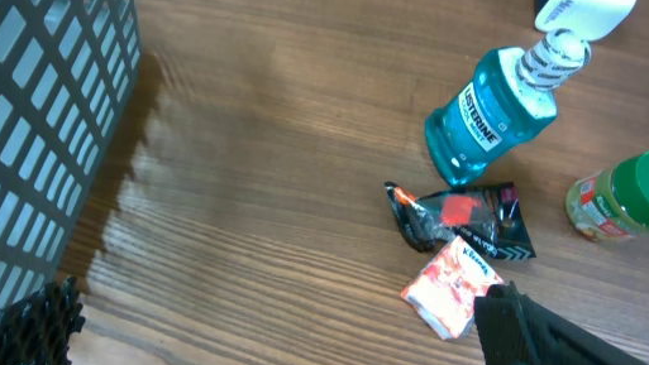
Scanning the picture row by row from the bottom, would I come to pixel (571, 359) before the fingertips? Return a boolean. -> True.
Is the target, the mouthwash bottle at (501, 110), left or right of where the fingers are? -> Pretty sure it's right.
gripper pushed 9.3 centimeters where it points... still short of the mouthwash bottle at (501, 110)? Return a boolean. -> True
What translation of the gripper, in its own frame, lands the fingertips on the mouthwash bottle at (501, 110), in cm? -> Go 17.3 centimeters to the right, 2.9 centimeters down and 22.9 centimeters forward.
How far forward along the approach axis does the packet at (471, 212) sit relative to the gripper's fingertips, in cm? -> The packet at (471, 212): 24.9 centimeters.
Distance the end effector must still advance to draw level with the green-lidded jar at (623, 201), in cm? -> 22.9 centimeters ahead.
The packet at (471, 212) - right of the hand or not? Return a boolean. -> True
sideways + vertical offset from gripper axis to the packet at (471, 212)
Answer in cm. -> To center the packet at (471, 212) on the tool axis, the gripper moves 17.9 centimeters to the right and 13.5 centimeters down.
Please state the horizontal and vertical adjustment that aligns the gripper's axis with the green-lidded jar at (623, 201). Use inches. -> To line the gripper up with the green-lidded jar at (623, 201) in its own frame, it should move 11.7 inches to the right and 4.3 inches down.
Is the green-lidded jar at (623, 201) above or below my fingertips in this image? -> The green-lidded jar at (623, 201) appears above the fingertips in the image.
